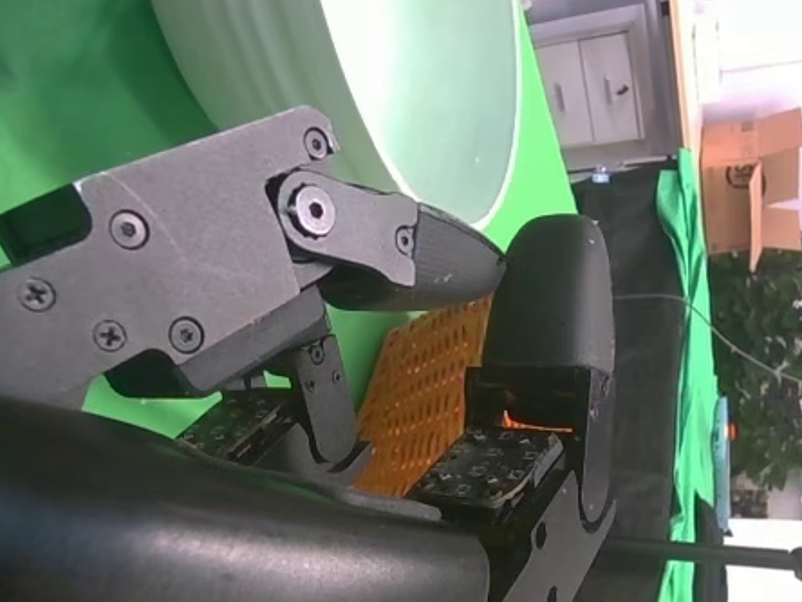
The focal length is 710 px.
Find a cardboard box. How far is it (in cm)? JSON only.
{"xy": [748, 156], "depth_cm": 223.7}
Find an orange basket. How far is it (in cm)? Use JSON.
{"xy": [414, 400], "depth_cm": 33.4}
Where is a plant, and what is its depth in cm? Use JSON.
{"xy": [784, 311], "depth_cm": 443.8}
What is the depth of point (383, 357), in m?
0.39
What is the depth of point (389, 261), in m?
0.13
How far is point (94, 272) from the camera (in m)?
0.09
